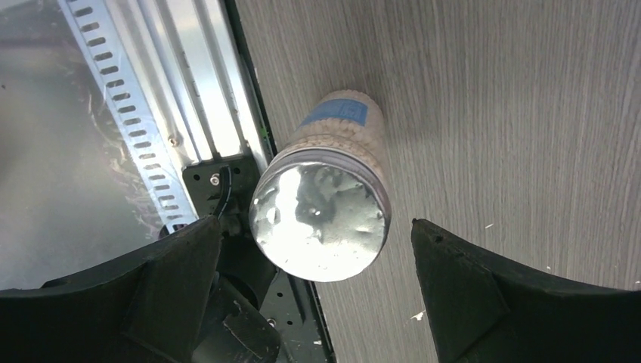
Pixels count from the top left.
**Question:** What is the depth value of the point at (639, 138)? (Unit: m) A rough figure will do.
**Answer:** 0.23 m

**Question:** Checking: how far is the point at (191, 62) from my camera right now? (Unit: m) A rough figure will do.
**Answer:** 0.26 m

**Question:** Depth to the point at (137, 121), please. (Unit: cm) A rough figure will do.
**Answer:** 29 cm

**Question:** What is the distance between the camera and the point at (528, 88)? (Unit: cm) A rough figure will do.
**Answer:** 23 cm

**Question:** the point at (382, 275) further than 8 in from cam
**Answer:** yes

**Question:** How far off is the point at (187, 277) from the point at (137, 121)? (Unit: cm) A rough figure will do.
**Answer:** 23 cm

